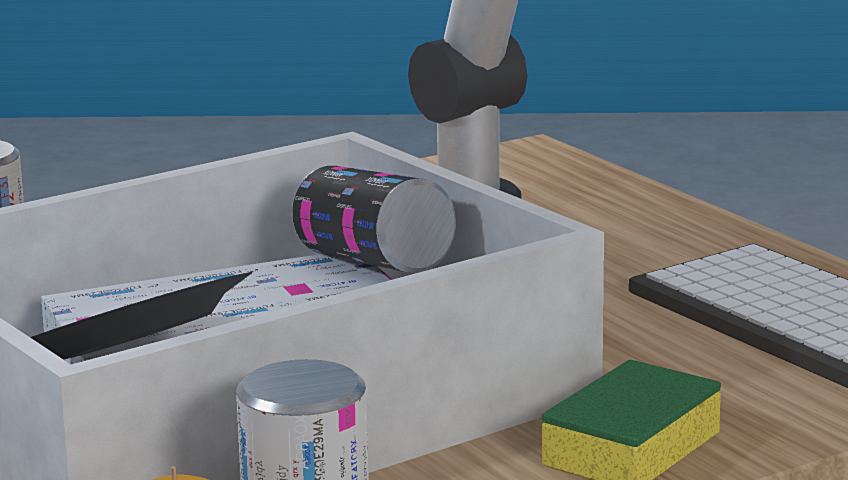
[request] What's the depth of the sponge at (631, 423) in this frame?
A. 0.43 metres B. 1.35 metres C. 0.76 metres D. 0.24 metres
[reply] B
[request] i need the depth for the can at (374, 218)
A. 1.49 metres B. 2.98 metres C. 11.98 metres D. 5.98 metres
[reply] A
[request] Is pixel (33, 312) farther from the camera than the plate at (137, 319), or is it the other way around?
A. pixel (33, 312) B. the plate at (137, 319)
[reply] A
